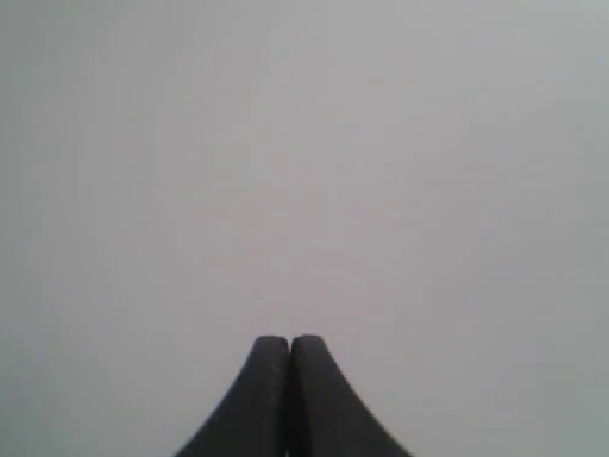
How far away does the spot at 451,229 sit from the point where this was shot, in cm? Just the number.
37.9
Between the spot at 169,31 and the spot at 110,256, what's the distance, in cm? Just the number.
15.5
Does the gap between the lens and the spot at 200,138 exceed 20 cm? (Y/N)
Y
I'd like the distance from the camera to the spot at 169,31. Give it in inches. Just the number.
15.4
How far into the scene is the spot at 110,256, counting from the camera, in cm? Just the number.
37.3
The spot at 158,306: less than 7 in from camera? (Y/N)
N
